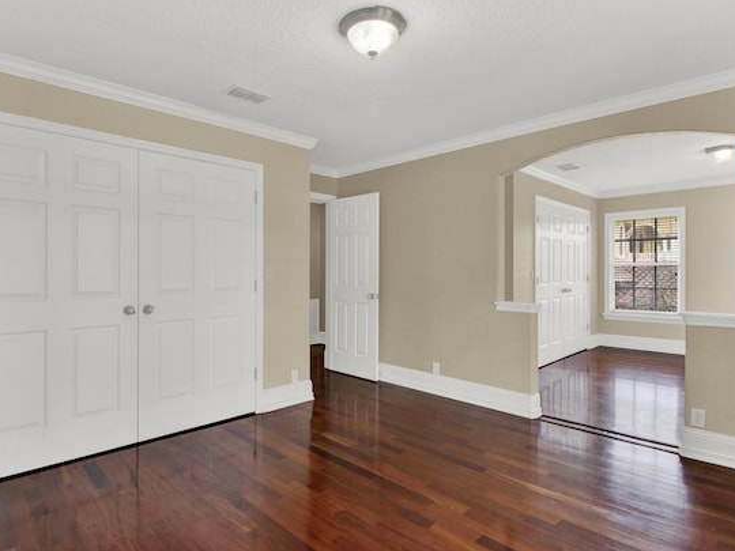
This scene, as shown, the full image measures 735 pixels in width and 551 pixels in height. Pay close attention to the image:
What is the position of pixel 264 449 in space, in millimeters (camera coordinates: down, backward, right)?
(1222, -3115, -723)

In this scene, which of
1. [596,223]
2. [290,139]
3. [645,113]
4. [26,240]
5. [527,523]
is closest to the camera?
[527,523]

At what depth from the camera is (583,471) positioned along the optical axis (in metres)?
2.83

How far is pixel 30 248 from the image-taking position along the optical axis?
2.72 meters

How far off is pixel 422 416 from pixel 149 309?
2.36 m

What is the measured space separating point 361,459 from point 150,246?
6.99 feet

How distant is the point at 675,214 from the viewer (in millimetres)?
6631

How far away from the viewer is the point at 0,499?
94.6 inches

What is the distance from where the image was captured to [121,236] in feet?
10.2

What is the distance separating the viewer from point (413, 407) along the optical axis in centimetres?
410

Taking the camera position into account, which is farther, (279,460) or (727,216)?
(727,216)

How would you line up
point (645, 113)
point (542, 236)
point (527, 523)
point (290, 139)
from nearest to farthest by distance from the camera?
1. point (527, 523)
2. point (645, 113)
3. point (290, 139)
4. point (542, 236)

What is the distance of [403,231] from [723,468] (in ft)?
10.7

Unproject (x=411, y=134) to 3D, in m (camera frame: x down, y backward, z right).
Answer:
(-1.32, -4.17, 0.41)

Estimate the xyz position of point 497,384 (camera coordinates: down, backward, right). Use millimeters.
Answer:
(996, -4112, 1184)

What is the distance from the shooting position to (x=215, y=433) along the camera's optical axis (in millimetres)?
3412

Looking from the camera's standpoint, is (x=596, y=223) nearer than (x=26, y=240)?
No

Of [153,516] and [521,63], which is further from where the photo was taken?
[521,63]

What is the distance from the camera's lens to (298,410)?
3.98 metres

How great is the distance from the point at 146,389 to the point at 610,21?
12.1ft

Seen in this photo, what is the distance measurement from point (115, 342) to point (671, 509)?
3.51m

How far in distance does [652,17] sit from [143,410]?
3939mm

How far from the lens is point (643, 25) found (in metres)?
2.36
